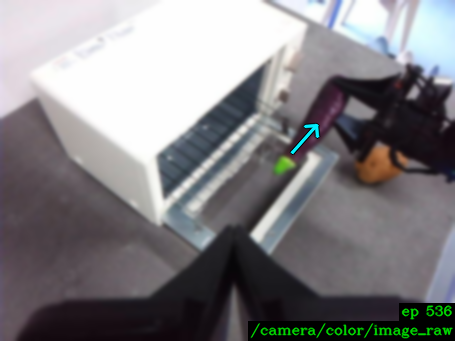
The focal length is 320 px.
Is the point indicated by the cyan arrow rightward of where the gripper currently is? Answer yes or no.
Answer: yes
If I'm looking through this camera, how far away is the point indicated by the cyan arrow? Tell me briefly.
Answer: Looks like 46.1 cm.
